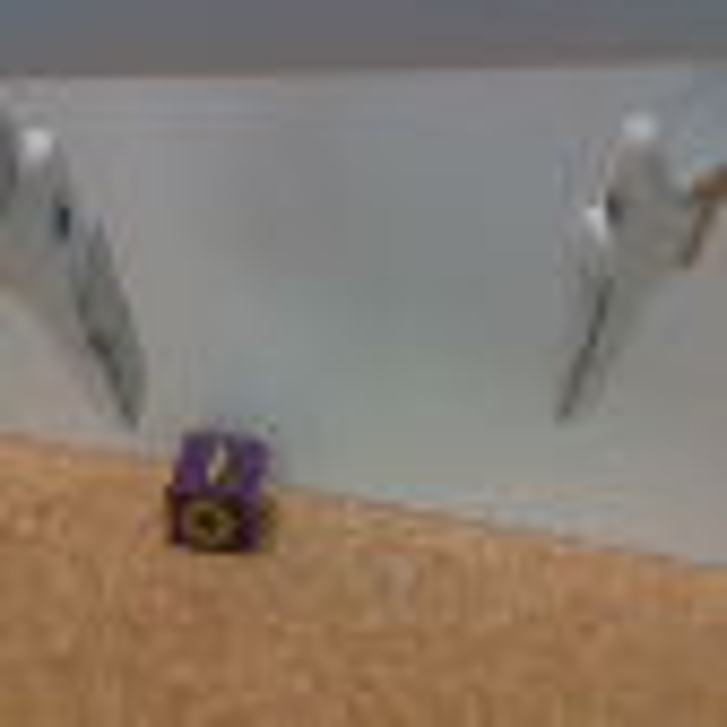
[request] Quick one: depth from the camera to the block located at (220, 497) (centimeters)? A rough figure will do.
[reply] 37 centimeters.
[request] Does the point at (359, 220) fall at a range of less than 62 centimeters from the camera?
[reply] Yes.
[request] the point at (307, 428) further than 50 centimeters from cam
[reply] No.
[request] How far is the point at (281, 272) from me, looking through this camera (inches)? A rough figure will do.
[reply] 15 inches.
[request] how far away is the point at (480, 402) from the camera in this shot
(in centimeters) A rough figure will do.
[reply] 39 centimeters.
